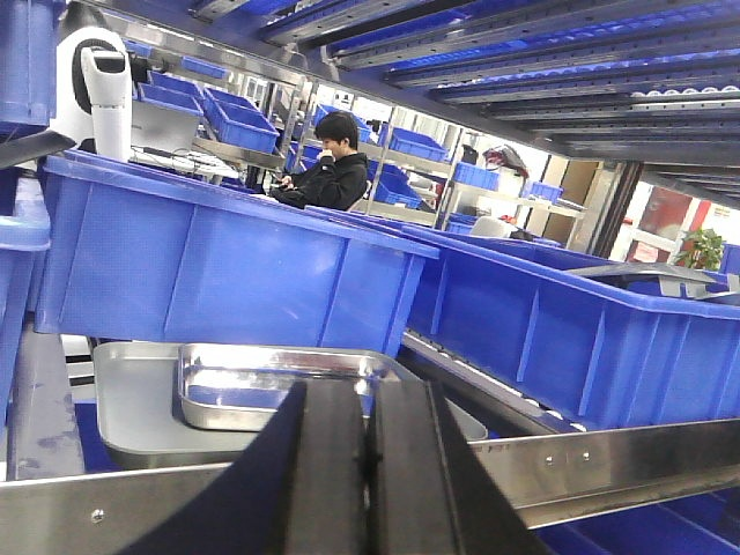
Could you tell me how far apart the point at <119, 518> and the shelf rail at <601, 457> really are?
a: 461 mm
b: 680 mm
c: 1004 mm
a
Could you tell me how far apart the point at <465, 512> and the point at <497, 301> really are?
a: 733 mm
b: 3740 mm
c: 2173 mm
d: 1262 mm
a
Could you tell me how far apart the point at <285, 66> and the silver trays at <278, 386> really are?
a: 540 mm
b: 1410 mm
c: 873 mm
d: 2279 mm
c
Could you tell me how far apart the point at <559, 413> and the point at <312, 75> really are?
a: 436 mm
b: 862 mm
b
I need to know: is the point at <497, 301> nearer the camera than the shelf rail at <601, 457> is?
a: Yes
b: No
b
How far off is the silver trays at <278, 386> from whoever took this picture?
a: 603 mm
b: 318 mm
a
